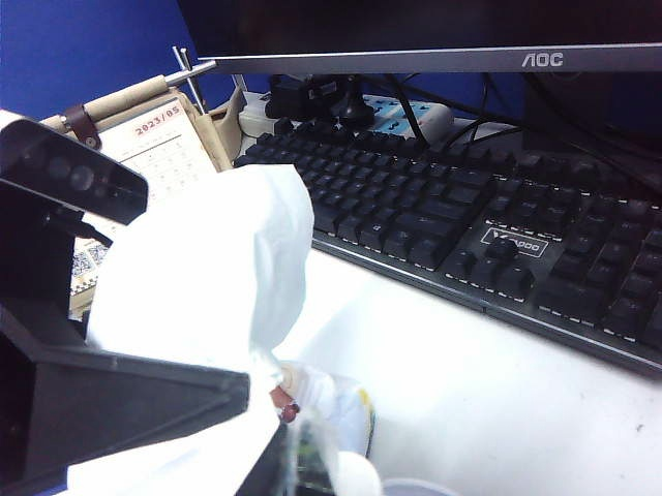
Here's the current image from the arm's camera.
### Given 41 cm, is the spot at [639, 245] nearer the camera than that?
yes

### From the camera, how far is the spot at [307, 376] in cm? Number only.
24.9

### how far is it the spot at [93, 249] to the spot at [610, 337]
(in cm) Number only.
39.6

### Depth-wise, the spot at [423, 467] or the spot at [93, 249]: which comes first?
spot at [423, 467]

